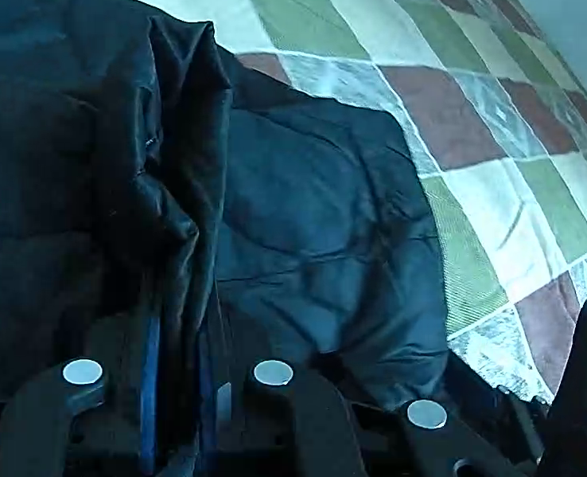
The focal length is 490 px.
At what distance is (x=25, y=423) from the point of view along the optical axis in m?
0.061

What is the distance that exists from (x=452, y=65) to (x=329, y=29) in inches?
5.86

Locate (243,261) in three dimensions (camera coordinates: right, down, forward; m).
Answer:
(-0.021, 0.010, 0.206)

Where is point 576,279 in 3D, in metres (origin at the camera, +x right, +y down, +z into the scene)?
(0.246, 0.044, 0.372)

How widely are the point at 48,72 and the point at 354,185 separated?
0.160 metres

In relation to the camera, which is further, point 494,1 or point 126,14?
point 494,1

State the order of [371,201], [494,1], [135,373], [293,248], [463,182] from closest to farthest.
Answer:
[135,373] → [293,248] → [371,201] → [463,182] → [494,1]

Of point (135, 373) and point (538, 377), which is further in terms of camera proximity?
point (538, 377)

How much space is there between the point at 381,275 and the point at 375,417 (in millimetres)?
157

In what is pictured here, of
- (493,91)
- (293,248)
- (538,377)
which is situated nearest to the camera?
(293,248)

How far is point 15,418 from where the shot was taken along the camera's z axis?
6.2 cm

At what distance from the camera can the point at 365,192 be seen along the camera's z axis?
251mm

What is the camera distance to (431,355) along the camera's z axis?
0.235m

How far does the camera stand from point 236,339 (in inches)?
3.69

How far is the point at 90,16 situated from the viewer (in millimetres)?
217

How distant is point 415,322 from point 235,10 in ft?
0.785

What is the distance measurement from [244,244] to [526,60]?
55.8 centimetres

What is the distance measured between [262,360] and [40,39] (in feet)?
0.650

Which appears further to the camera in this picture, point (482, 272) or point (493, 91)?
point (493, 91)

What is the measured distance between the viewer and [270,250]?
215 mm

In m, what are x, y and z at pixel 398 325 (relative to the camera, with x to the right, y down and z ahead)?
(0.052, 0.042, 0.231)

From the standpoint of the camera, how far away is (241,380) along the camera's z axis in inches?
3.31

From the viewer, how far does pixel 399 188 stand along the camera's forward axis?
0.263 m
